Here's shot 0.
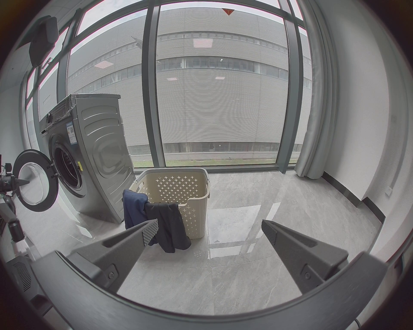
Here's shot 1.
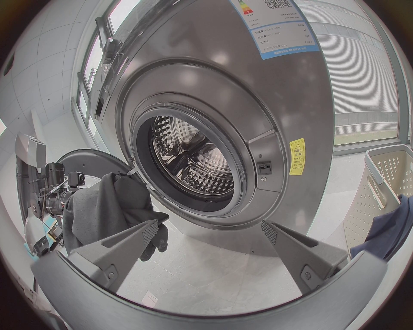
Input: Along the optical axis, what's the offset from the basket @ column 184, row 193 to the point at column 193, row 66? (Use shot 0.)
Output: 12.7 cm
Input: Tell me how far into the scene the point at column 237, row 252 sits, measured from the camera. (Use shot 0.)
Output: 50.1 cm
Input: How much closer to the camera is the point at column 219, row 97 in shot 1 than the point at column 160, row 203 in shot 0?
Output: 29.2 cm
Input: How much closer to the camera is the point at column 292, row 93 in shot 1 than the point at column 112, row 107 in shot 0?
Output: 44.7 cm
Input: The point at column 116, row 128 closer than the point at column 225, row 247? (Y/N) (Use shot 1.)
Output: Y
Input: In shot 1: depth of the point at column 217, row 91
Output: 12.5 cm
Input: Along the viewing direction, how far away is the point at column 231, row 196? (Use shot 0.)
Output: 92.1 cm
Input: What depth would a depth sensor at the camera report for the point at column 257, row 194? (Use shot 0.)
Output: 93.2 cm
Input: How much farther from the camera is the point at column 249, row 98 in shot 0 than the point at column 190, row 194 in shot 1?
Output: 60.2 cm
